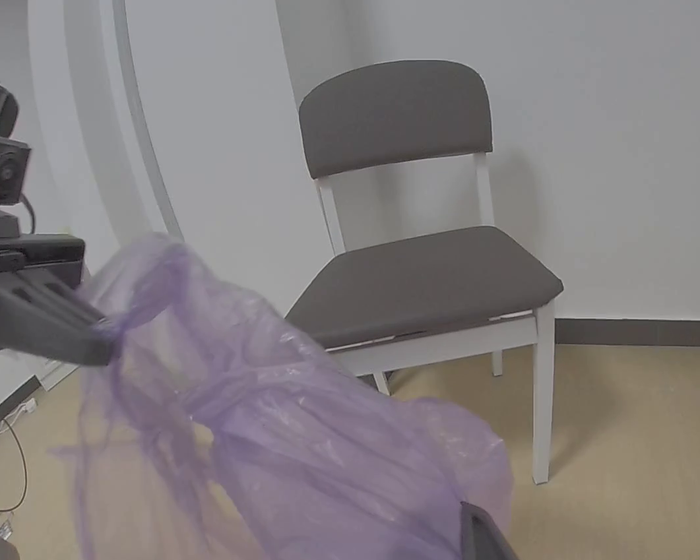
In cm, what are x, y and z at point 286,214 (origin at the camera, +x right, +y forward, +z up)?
(-15.8, 86.8, 16.3)

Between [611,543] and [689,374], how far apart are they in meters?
0.556

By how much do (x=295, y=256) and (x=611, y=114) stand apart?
0.853 meters

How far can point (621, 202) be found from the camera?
665 millimetres

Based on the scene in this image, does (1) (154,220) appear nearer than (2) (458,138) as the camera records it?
No

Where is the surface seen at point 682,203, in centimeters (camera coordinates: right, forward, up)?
(78.3, 57.4, 22.7)

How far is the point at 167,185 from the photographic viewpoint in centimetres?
110.0

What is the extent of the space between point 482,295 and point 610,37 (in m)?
0.727

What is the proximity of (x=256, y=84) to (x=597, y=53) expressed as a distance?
77.5 cm

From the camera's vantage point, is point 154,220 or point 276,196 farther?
point 154,220

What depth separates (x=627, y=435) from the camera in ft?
1.707

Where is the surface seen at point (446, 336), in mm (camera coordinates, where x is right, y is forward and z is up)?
(124, 426, -73)

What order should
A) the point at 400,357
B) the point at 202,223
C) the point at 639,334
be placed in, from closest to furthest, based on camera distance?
the point at 400,357 < the point at 639,334 < the point at 202,223

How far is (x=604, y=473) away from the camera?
18.49 inches

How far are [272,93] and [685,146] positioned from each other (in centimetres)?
96.2

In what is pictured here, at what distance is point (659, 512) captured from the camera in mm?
343

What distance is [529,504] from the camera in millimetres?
485

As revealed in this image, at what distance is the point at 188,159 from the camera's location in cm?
99.4

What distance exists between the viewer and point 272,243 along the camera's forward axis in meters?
0.937

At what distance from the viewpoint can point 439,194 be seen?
36.37 inches

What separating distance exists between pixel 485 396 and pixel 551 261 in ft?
1.367

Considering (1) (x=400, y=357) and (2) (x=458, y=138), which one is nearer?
(1) (x=400, y=357)

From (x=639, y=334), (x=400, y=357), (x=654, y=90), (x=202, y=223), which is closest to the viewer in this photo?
(x=400, y=357)
